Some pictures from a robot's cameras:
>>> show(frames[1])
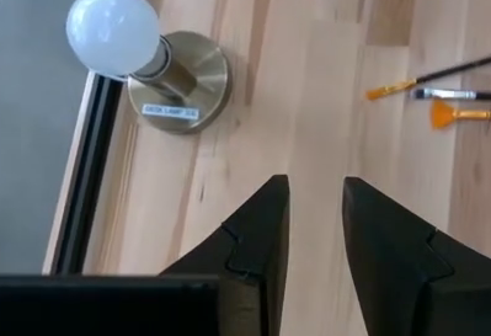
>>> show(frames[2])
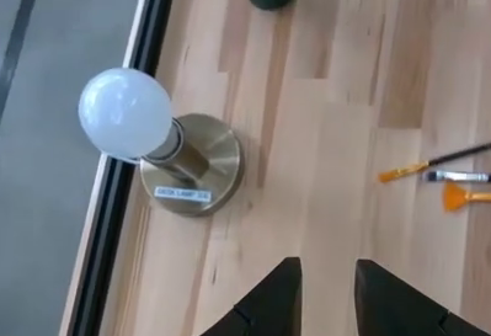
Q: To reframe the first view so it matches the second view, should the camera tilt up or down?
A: up
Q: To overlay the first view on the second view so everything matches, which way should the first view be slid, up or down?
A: down
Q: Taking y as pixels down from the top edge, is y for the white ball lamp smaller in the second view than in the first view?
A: no
